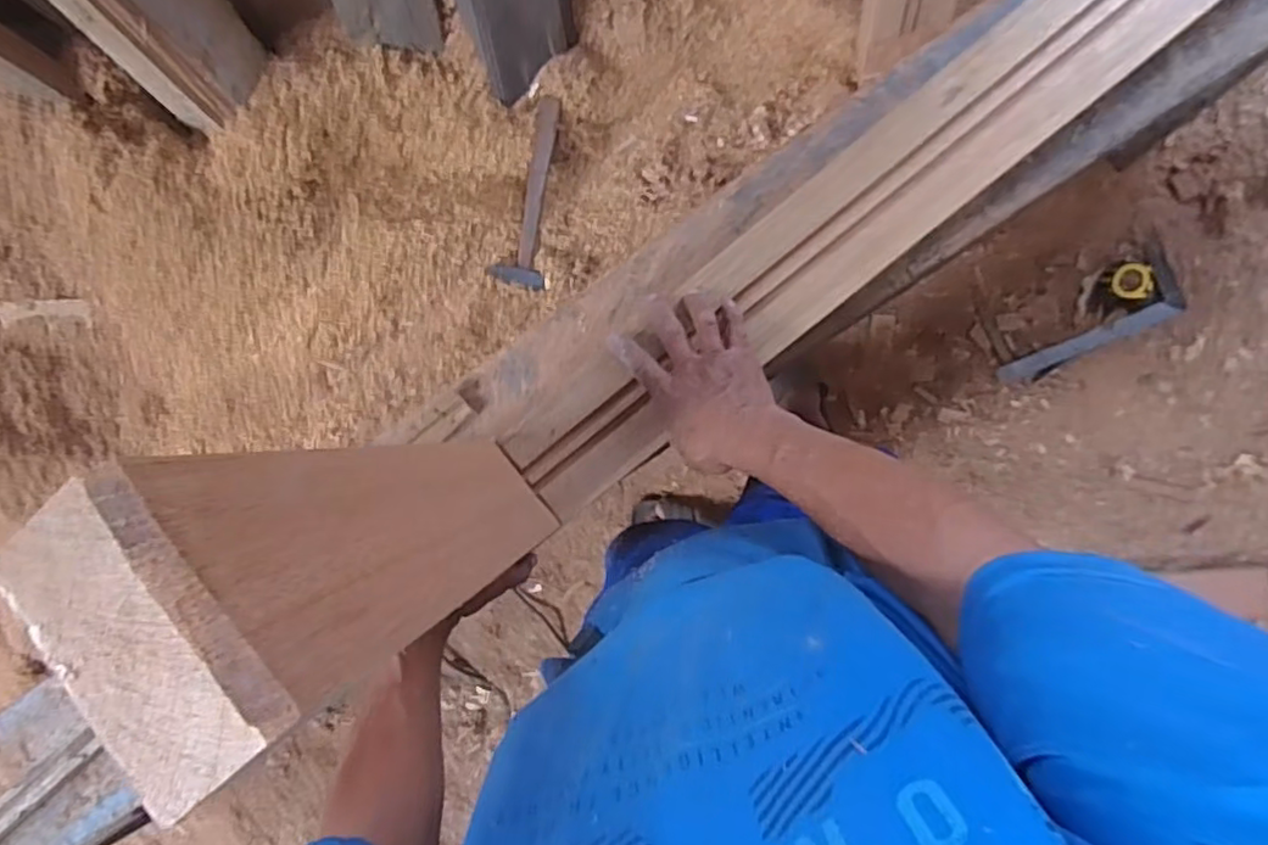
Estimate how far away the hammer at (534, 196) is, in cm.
105.6
